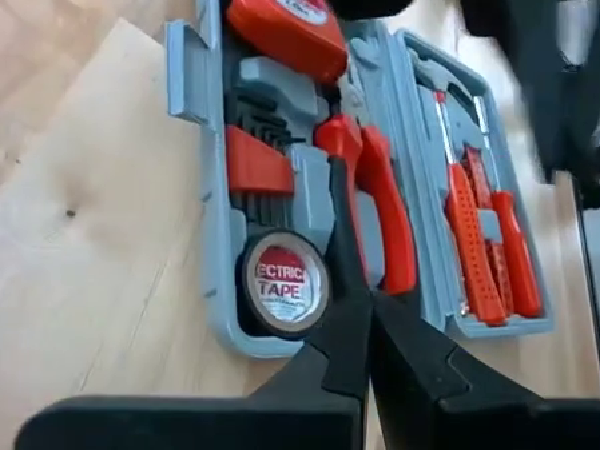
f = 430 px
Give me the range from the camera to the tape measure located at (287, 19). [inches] Estimated at 7.6 in.
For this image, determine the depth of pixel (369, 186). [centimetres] I'd say 22.6 cm.
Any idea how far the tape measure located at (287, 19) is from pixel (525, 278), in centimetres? Around 22.3 cm, point to point.
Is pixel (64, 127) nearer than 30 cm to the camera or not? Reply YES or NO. YES.
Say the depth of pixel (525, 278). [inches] Close to 11.2 in.
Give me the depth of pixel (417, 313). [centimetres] Its depth is about 21.9 cm.
